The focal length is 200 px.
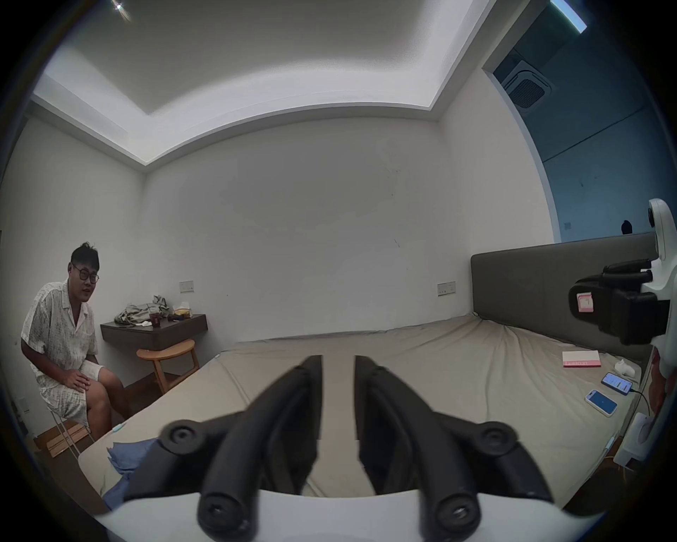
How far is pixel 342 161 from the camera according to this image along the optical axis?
1477 millimetres

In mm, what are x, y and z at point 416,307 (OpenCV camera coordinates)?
(607, 278, 1481)

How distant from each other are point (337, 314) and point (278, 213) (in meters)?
0.890

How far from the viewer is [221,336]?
4.741 feet

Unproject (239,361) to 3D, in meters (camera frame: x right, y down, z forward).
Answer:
(-0.605, 0.545, 1.049)

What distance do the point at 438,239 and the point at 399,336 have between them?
0.825 m

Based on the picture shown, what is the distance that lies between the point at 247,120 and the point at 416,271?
194.2 cm

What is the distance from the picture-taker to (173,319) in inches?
45.58

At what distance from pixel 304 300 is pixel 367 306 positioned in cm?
47.0

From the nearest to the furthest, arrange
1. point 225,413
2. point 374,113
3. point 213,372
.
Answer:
1. point 225,413
2. point 213,372
3. point 374,113

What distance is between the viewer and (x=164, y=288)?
4.693 ft

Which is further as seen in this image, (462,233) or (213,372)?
(462,233)

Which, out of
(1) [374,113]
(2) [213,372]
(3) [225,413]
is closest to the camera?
(3) [225,413]

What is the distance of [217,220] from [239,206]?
0.742 feet

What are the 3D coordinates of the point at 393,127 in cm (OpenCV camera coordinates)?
(50.3, -132.9, 149.3)

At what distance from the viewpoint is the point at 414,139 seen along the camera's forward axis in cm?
149.5

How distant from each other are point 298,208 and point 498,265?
5.016 feet

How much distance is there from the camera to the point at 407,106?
134.9 centimetres

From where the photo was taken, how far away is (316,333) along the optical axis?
4.795 ft

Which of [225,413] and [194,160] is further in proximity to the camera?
[194,160]

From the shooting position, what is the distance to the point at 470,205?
1397 millimetres

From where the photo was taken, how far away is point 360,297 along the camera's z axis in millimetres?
1470

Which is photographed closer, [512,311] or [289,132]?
[512,311]
